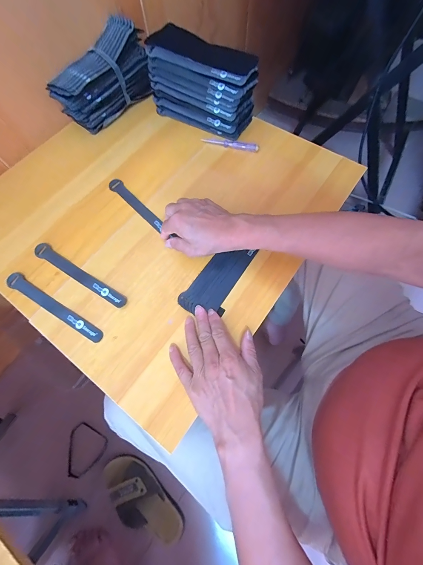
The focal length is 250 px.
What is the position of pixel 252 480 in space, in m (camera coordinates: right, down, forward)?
(0.045, 0.216, 0.274)

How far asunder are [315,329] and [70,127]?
655mm

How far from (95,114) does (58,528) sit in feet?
3.278

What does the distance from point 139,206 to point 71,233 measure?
0.439 ft

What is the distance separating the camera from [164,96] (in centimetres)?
52.1

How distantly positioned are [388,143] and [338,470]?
4.981ft

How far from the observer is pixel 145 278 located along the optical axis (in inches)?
16.47

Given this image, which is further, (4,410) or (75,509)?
(4,410)

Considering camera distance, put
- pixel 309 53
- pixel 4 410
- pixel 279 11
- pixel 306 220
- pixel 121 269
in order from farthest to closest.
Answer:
1. pixel 309 53
2. pixel 279 11
3. pixel 4 410
4. pixel 121 269
5. pixel 306 220

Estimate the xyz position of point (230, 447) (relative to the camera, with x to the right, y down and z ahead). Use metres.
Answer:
(0.023, 0.192, 0.293)

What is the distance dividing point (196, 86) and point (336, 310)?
0.494m

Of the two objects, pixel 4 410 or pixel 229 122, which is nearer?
pixel 229 122

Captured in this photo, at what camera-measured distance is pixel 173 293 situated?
0.407 meters

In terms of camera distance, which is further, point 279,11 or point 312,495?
point 279,11

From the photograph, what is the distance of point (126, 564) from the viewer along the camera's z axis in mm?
692

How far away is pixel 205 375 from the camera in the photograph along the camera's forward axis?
33.0 centimetres

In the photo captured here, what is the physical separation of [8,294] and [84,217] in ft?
0.596

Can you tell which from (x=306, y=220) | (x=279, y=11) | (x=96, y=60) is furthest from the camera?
(x=279, y=11)

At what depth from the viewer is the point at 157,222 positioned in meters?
0.459

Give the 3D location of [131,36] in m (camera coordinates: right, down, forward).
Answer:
(-0.161, -0.493, 0.506)

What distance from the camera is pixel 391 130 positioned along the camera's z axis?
4.036ft

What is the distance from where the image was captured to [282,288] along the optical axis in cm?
40.0

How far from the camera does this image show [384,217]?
324mm
